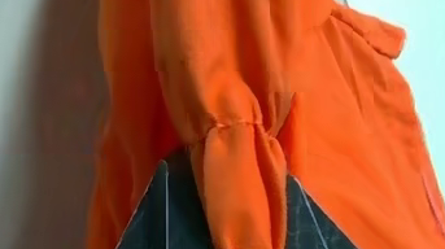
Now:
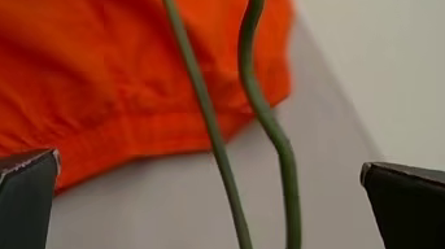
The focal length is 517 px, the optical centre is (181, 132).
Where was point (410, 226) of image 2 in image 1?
on the gripper
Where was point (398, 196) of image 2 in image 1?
on the gripper
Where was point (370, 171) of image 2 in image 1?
on the gripper
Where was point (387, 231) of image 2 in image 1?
on the gripper
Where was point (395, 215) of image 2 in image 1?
on the gripper
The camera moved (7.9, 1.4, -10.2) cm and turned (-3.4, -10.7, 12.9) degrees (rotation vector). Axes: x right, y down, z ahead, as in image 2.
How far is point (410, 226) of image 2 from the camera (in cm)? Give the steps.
Match in image 1: it moves with the camera, so can't triangulate
Estimated depth: about 8.5 cm
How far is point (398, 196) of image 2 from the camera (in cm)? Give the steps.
Match in image 1: it moves with the camera, so can't triangulate
Estimated depth: about 9.0 cm
